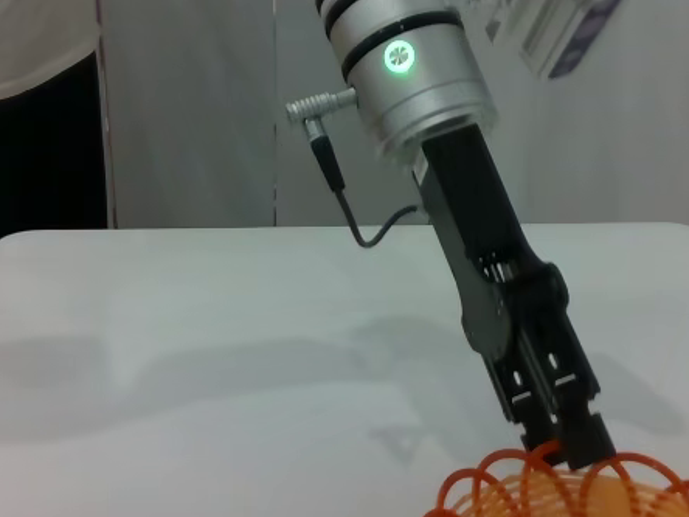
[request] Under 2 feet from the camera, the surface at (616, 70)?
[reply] no
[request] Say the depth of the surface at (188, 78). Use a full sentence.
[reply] The camera is separated from the surface at (188, 78) by 6.2 feet.
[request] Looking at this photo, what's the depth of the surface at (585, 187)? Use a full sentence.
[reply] The surface at (585, 187) appears at a camera distance of 4.3 feet.
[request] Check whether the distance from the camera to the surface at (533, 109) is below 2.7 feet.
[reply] no
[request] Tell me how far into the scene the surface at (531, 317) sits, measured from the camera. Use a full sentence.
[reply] The surface at (531, 317) lies at roughly 1.3 feet from the camera.
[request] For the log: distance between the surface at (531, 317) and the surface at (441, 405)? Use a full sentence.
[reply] The vector from the surface at (531, 317) to the surface at (441, 405) has a length of 0.5 feet.
